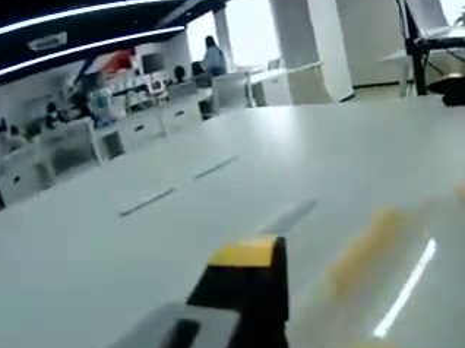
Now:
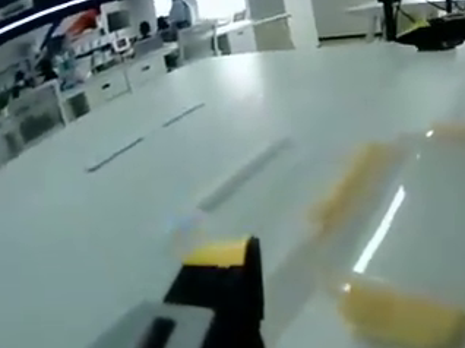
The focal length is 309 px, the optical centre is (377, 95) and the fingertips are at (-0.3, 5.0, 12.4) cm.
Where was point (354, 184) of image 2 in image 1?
[375, 250]
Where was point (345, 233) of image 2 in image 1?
[361, 298]
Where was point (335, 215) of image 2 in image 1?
[350, 278]
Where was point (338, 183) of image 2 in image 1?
[359, 246]
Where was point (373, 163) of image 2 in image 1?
[396, 229]
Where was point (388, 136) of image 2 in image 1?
[413, 201]
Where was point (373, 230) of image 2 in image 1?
[389, 295]
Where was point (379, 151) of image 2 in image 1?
[403, 217]
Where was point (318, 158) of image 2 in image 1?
[343, 221]
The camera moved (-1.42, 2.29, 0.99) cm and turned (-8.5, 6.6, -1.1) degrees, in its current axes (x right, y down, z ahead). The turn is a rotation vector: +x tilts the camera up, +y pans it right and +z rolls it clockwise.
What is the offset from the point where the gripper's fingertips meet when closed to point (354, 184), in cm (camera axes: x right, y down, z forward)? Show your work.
In image 1: (375, 250)
Lens distortion: large, but it mostly cancels out here
Corrected for the turn = (375, 250) rotated by (8.5, -6.6, 1.1) degrees = (338, 197)
Shift in x = 338 - 354 = -16 px
Pixels from centre = 338 - 377 = -39 px
Depth = (focal length * move right - pixels from centre * move ahead) / shift = (309 * (-1.42) - (-39) * 0.99) / (-16) = (-438.78 - (-38.61)) / (-16) = -400.17 / (-16) = 25.0 cm
Right of the camera: about -1.9 cm
Down from the camera: about 7.5 cm
Offset = (right, down, depth) - fingertips = (-1.9, 7.5, 25.0) - (-0.3, 5.0, 12.4) = (-1.6, 2.5, 12.6) cm
Between the fingers? no
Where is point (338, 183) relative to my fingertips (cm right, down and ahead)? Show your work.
In image 1: (359, 246)
Lens distortion: large, but it mostly cancels out here
Corrected for the turn = (359, 246) rotated by (8.5, -6.6, 1.1) degrees = (323, 194)
Shift in x = 323 - 338 = -15 px
Pixels from centre = 323 - 377 = -54 px
Depth = (focal length * move right - pixels from centre * move ahead) / shift = (309 * (-1.42) - (-54) * 0.99) / (-15) = (-438.78 - (-53.46)) / (-15) = -385.32 / (-15) = 25.7 cm
Right of the camera: about -3.4 cm
Down from the camera: about 7.6 cm
Offset = (right, down, depth) - fingertips = (-3.4, 7.6, 25.7) - (-0.3, 5.0, 12.4) = (-3.1, 2.6, 13.3) cm
Between the fingers? no
